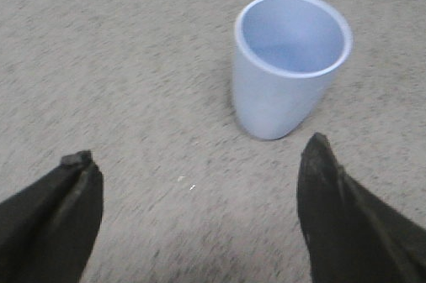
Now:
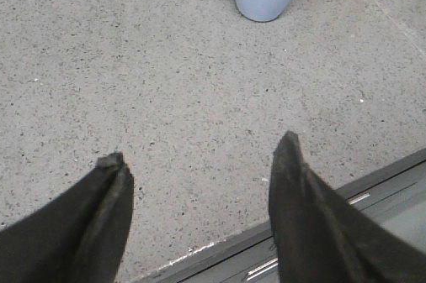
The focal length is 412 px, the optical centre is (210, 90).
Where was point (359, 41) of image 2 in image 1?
out of view
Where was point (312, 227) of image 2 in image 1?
on the gripper
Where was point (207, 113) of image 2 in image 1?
hidden
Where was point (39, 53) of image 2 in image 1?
[188, 143]
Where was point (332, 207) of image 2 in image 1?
on the gripper
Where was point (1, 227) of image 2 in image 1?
out of view
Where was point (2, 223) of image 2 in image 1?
out of view
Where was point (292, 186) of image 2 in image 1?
on the gripper
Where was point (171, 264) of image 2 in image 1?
out of view
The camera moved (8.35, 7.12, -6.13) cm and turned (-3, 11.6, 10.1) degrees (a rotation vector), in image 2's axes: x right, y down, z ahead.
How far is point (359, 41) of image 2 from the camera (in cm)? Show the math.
In image 1: out of view, so can't triangulate
Depth ≈ 45.9 cm
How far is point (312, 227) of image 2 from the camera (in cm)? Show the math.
In image 1: it moves with the camera, so can't triangulate
Depth ≈ 9.1 cm
